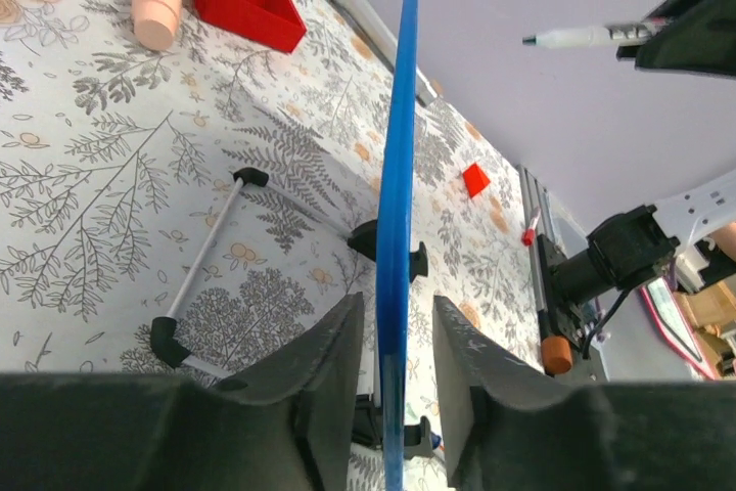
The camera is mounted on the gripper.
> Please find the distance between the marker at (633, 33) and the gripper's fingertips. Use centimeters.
It's 18.8 cm.
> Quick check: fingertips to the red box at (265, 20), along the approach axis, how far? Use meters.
The red box at (265, 20) is 0.346 m ahead.
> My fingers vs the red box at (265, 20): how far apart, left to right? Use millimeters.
Roughly 127 mm left for the red box at (265, 20).
